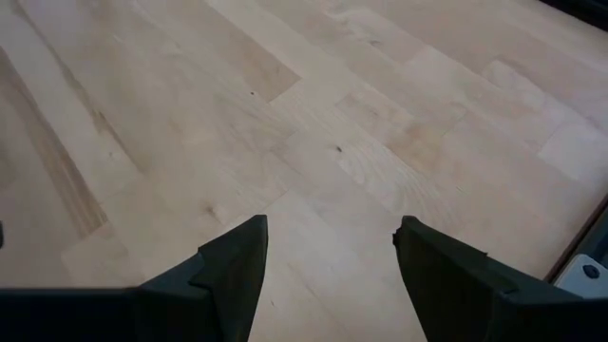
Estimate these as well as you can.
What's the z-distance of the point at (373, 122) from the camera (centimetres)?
30.9 cm
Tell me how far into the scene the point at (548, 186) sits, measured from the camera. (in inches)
10.6 in
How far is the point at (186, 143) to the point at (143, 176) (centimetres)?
5.0 cm
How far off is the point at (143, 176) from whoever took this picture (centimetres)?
29.3 cm
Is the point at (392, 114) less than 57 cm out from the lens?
Yes
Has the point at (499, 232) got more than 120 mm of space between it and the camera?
Yes
